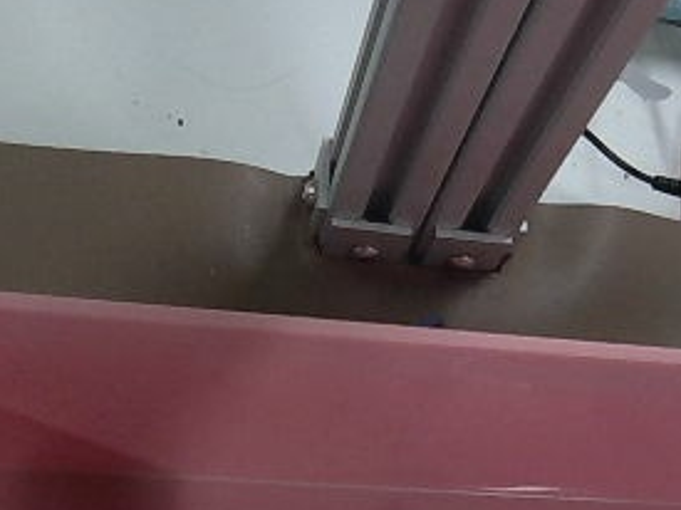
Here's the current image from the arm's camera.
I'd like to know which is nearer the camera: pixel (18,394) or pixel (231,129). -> pixel (18,394)
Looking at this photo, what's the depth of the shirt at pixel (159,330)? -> The camera can't see the shirt from here.
